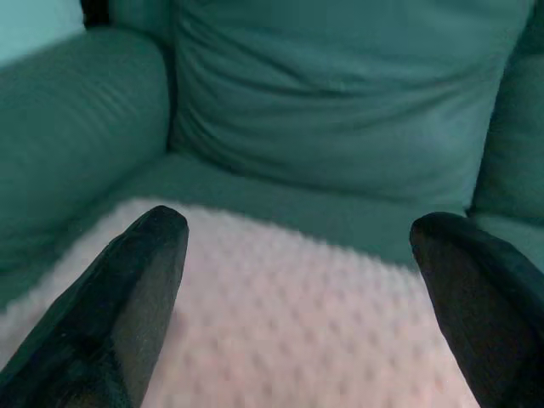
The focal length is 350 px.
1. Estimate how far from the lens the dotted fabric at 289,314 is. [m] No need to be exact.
Looks like 0.24 metres.
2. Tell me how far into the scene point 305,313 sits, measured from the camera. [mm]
Its depth is about 244 millimetres.
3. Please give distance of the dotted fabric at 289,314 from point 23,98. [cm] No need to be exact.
Close to 41 centimetres.
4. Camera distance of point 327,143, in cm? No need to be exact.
Roughly 48 centimetres from the viewpoint.
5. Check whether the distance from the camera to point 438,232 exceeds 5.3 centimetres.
yes
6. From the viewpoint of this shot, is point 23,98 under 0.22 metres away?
no
